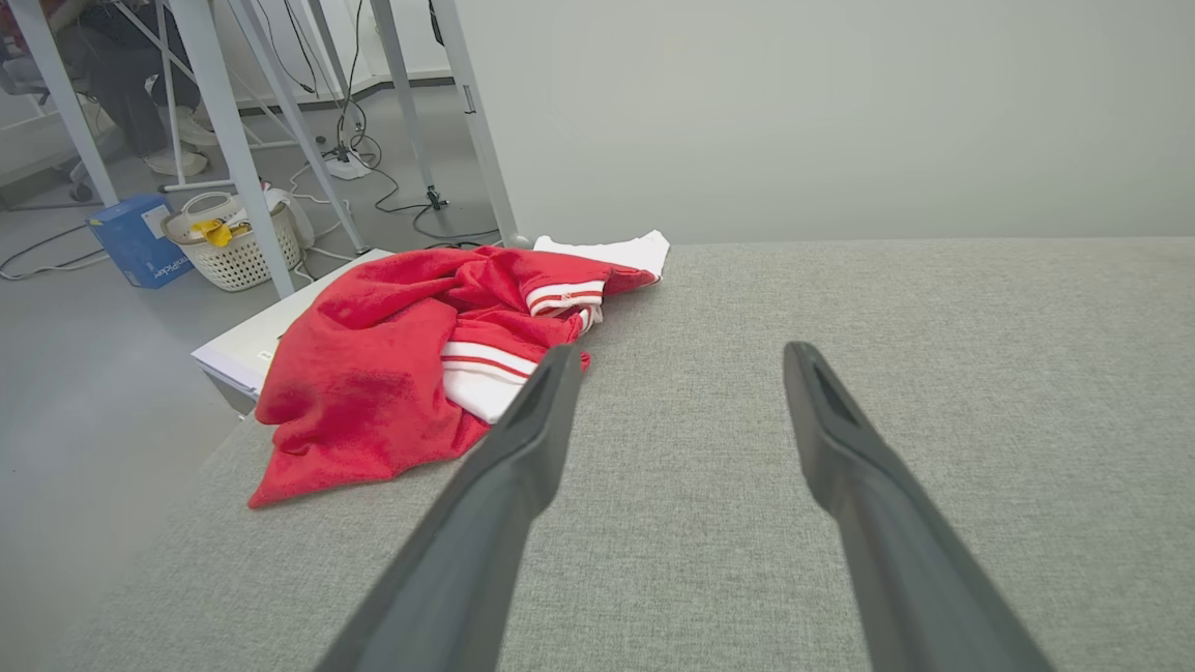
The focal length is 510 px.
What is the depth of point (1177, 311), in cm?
31.3
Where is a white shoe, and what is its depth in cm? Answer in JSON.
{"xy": [158, 162], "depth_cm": 155.7}
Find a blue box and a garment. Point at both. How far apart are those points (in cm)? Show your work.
Blue box: at (149, 257), depth: about 102.9 cm
Garment: at (420, 291), depth: about 31.5 cm
Gap in the image plane: about 95.5 cm
Depth gap = 102.9 - 31.5 = 71.4 cm
Straight-line distance = sqrt(gap in the image plane^2 + depth gap^2) = sqrt(95.5^2 + 71.4^2) = 119.2 cm
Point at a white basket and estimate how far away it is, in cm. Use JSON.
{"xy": [232, 265], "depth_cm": 99.2}
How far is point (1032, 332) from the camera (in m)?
0.31
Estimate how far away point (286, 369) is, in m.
0.25
